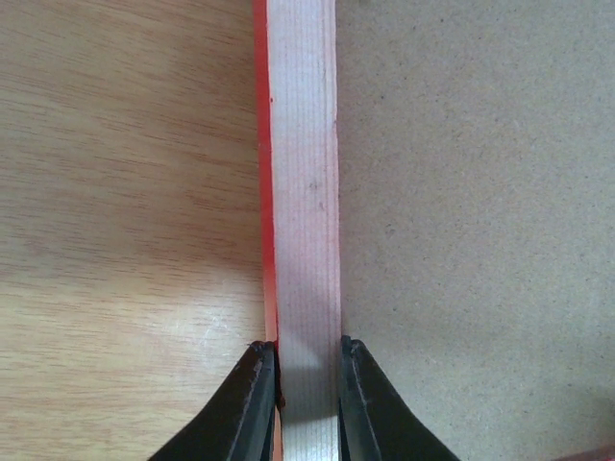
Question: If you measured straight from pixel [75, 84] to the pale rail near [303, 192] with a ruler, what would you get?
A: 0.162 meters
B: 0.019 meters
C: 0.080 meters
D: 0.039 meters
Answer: C: 0.080 meters

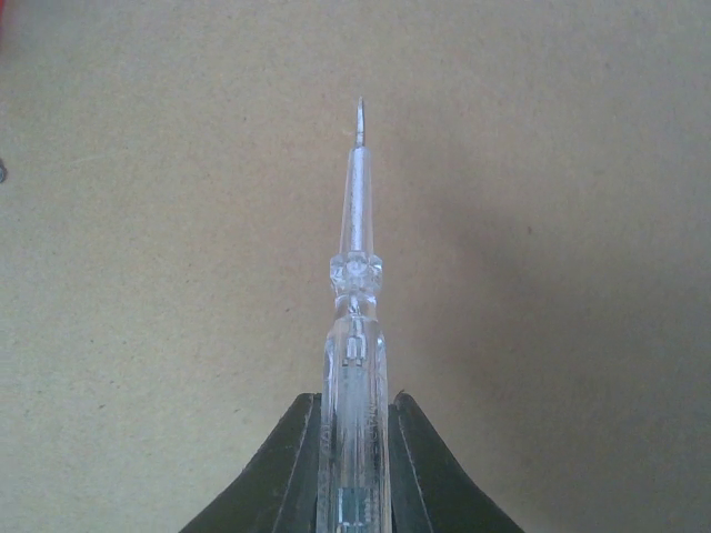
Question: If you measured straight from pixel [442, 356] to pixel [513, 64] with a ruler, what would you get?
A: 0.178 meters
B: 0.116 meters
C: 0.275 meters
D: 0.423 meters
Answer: B: 0.116 meters

